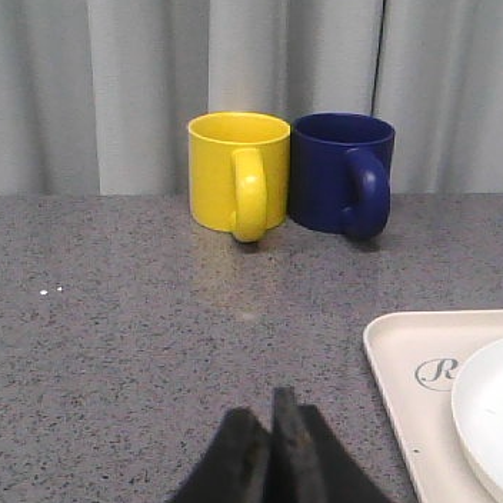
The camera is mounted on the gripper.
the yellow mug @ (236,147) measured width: 8 centimeters
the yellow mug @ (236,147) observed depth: 56 centimeters
